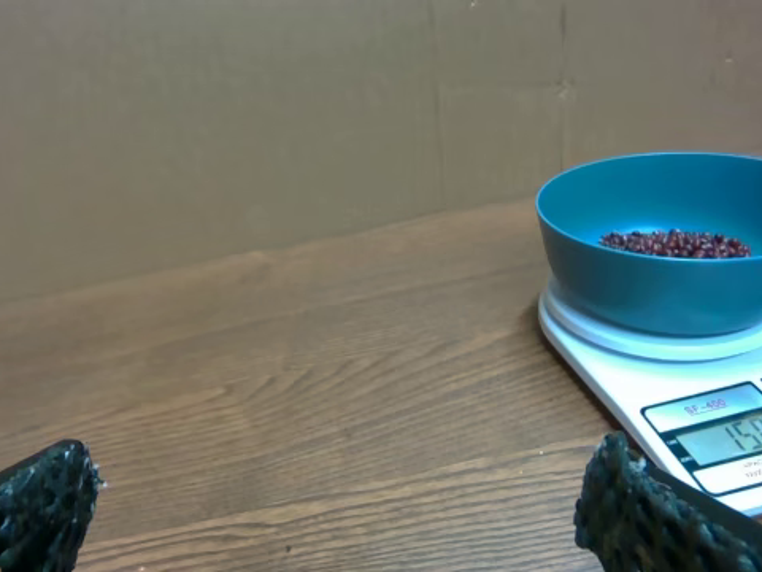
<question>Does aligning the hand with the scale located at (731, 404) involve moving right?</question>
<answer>Yes.</answer>
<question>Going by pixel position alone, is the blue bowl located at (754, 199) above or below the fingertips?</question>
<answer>The blue bowl located at (754, 199) appears above the fingertips in the picture.</answer>
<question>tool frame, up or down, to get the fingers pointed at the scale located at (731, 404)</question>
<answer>For pointing at the scale located at (731, 404), the required vertical shift in the gripper's own frame is down.</answer>
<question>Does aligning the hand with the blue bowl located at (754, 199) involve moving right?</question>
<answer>Yes.</answer>
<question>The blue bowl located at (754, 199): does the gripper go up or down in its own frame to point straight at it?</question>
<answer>You'd move down.</answer>
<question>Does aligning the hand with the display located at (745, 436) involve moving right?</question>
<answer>Yes.</answer>
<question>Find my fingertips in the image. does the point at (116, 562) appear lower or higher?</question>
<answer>The point at (116, 562) is lower in the image.</answer>
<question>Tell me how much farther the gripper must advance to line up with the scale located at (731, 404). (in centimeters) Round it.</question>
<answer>About 15 cm along the axis.</answer>
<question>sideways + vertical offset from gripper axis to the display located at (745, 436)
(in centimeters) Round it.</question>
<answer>It's 21 cm to the right and 11 cm down in the gripper's frame.</answer>
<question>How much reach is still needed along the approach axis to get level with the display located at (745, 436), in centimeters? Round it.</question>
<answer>Estimated 13 cm.</answer>
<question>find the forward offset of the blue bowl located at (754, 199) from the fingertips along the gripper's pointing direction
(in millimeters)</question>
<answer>Roughly 269 mm.</answer>
